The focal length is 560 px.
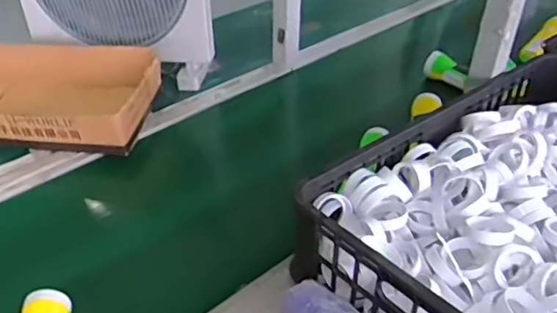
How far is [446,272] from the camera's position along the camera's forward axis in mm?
596

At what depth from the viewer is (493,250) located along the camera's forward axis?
1.983 feet

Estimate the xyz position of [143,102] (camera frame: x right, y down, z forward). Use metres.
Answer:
(-0.238, -0.090, 0.997)

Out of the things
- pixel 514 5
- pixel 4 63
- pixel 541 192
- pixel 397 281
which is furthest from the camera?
pixel 4 63

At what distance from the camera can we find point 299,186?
649mm

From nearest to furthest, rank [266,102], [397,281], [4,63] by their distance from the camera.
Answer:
1. [397,281]
2. [4,63]
3. [266,102]

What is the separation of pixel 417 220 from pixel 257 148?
2.101ft

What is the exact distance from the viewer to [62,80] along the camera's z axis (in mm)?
1101

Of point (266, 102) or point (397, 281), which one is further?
point (266, 102)

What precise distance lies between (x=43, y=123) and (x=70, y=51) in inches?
9.00

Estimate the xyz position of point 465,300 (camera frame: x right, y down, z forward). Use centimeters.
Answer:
(20.2, 15.6, 58.5)

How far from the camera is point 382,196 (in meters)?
0.704

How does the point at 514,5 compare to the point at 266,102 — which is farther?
the point at 266,102

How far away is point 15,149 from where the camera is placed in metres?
0.942

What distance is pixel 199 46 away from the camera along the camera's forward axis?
112.6 cm

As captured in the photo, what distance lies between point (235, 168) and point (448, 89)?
0.493 meters

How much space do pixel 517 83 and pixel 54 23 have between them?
0.852 m

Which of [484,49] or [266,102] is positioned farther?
[266,102]

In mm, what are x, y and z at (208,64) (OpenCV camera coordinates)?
(-142, -180, 1160)

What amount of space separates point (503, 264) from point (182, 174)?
2.396ft

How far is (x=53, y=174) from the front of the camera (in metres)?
0.917

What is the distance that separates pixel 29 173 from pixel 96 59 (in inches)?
10.71

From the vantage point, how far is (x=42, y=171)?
90.9 centimetres
